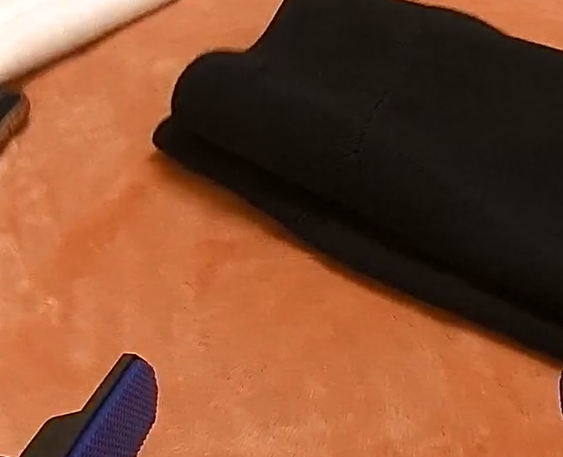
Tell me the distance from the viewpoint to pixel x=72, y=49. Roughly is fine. 30 cm, roughly.
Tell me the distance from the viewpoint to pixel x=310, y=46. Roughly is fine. 26 cm, roughly.
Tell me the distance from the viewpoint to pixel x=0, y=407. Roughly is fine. 16 cm, roughly.
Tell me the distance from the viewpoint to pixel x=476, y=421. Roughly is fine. 16 cm, roughly.
